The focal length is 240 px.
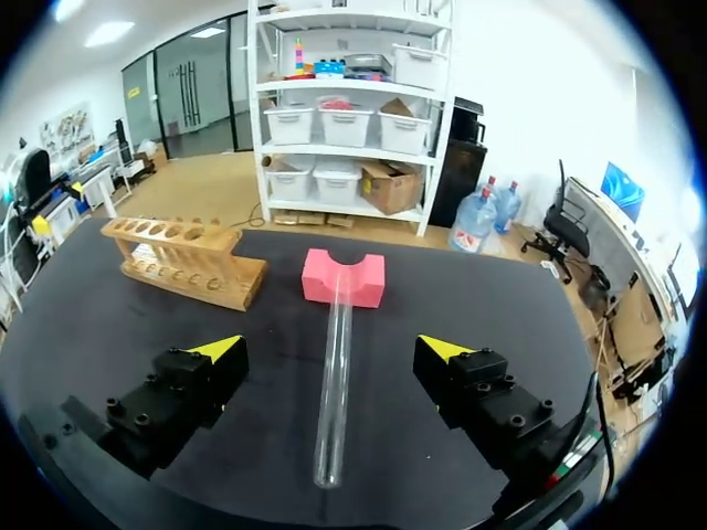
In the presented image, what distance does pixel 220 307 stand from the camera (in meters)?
0.23

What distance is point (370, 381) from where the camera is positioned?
18.2 centimetres

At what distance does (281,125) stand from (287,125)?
0.134 feet

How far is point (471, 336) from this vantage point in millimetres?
216

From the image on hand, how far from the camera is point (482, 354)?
71mm

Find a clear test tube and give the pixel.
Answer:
(335, 374)

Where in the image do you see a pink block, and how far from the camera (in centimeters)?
(344, 276), 24.3 centimeters

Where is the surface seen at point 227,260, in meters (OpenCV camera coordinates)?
(-0.102, 0.002, 0.198)

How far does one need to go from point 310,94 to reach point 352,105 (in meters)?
0.37

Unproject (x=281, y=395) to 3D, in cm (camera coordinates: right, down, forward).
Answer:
(-4.8, 11.7, 16.8)

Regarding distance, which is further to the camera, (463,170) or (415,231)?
(415,231)

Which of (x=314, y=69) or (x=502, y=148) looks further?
(x=502, y=148)

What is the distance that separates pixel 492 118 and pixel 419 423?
6.780 feet

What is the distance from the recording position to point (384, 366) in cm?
19.4

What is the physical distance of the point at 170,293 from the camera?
237mm

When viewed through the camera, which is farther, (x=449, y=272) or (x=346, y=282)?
(x=449, y=272)

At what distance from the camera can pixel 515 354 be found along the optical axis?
19.1 centimetres

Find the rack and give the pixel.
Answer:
(186, 260)

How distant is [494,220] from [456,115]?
2.592 ft

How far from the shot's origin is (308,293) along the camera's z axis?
240mm
